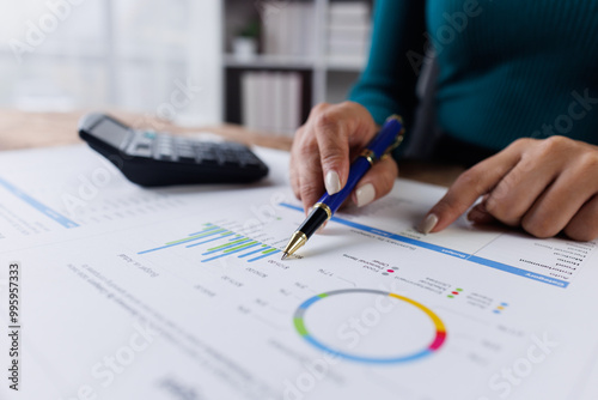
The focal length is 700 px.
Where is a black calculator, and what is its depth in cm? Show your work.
Pixel: (168, 155)
Edges: (79, 135), (266, 174)
Size in pixels = √((266 - 79)² + (174 - 135)²) = 191 px
True size ≈ 17.0 cm
Distance from the camera = focal length × true size / size in pixels = 700 × 17.0 / 191 = 62.3 cm
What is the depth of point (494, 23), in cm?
74.5
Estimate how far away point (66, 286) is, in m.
0.422
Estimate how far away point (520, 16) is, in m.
0.725
